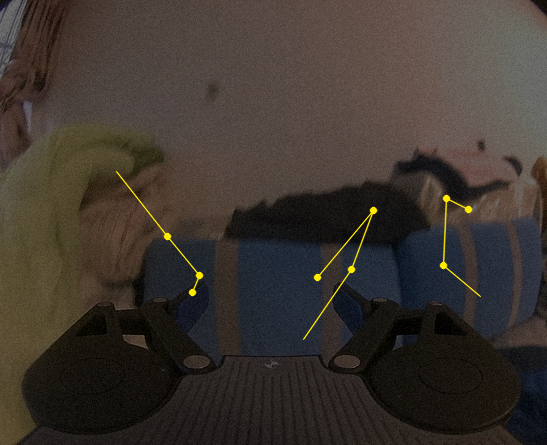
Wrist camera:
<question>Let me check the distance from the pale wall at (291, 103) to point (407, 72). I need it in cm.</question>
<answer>42.8 centimetres</answer>
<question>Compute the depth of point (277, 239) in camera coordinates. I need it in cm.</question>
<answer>49.1 centimetres</answer>
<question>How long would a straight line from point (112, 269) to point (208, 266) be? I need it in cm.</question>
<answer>18.5 centimetres</answer>
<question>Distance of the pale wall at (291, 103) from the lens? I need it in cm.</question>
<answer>69.8 centimetres</answer>
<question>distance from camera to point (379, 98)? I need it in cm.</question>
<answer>67.4 centimetres</answer>
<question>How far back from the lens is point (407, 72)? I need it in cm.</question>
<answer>65.0 centimetres</answer>
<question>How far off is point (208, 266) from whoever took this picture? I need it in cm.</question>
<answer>45.6 centimetres</answer>
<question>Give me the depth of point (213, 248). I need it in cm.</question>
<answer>47.2 centimetres</answer>
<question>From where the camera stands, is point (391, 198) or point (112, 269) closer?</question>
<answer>Point (112, 269)</answer>
